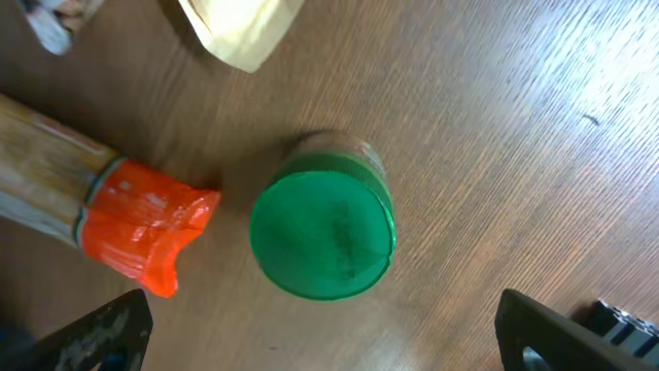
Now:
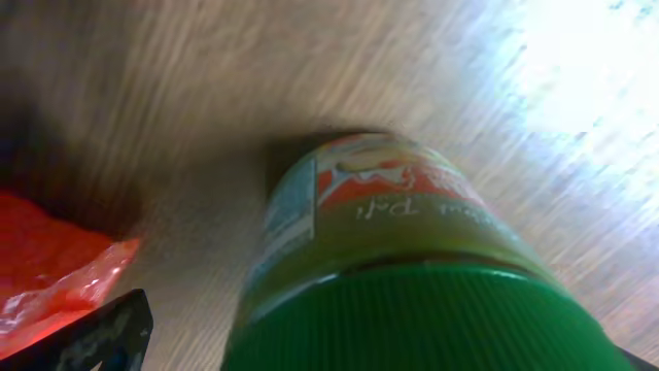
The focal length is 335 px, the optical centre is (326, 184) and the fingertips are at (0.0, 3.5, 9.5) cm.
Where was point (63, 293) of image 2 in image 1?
[189, 217]
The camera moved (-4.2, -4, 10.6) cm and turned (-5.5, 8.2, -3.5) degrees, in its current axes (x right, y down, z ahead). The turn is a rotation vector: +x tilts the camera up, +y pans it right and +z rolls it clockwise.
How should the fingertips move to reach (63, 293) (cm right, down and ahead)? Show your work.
Same point in image 1: (189, 217)
Lens distortion: small
Corrected for the turn = (189, 217) rotated by (5.5, -8.2, 3.5) degrees = (129, 175)
Disparity in y = 175 - 293 = -118 px
Pixels from centre = 175 - 184 = -9 px
Depth = (focal length × move down - pixels from centre × move ahead) / disparity = (335 × (-4) - (-9) × 10.6) / (-118) = (-1340 - (-95.4)) / (-118) = -1244.6 / (-118) = 10.5 cm
Right of the camera ≈ -8.4 cm
Down from the camera ≈ 3.5 cm
Offset = (right, down, depth) - fingertips = (-8.4, 3.5, 10.5) - (0.0, 3.5, 9.5) = (-8.4, 0.0, 1.0) cm
Would closing now pinch that exact spot? no
